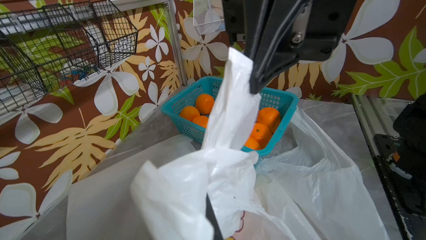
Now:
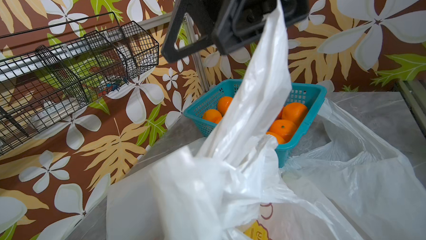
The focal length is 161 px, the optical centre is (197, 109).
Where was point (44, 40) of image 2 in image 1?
out of view
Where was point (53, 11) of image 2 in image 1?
out of view
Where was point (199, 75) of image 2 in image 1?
[178, 68]
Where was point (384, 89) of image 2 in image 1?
[340, 101]
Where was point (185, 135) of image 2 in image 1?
[160, 130]
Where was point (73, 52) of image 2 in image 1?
[27, 26]
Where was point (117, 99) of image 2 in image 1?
[84, 87]
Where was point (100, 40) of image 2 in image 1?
[64, 15]
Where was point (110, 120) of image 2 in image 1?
[74, 110]
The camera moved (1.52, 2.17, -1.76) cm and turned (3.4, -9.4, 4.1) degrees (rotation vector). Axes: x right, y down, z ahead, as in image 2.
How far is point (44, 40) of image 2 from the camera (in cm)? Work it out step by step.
Same point in image 1: out of view, so can't triangulate
Depth ~ 39.2 cm
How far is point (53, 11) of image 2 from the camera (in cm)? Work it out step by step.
Same point in image 1: out of view, so can't triangulate
Depth ~ 40.2 cm
